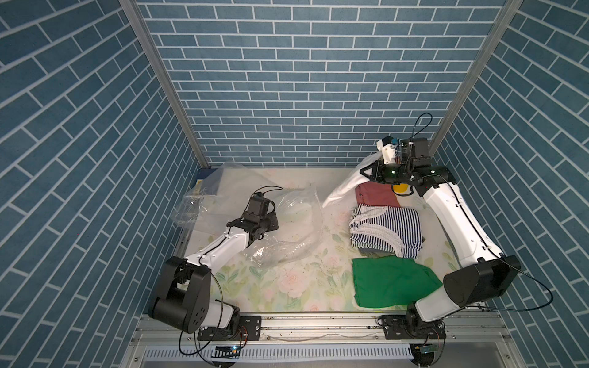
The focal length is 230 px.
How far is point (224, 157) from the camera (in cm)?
122.1
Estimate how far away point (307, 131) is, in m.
1.091
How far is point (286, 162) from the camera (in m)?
1.248
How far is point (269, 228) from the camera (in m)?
0.814
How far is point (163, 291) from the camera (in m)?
0.434
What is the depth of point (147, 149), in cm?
79.9
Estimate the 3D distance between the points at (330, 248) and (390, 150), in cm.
46.7
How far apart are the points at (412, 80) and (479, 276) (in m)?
0.778
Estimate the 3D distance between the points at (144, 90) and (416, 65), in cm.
99.9
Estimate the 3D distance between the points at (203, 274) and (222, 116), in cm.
79.5
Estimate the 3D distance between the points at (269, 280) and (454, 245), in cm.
63.1
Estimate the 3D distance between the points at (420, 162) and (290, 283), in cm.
61.2
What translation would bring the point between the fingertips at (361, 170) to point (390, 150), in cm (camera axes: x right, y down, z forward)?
6.7, -5.7, -8.1
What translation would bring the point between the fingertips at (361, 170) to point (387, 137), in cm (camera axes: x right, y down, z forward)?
6.0, -9.9, -7.7
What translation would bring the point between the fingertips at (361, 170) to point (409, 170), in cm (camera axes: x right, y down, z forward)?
7.3, 1.4, -20.1
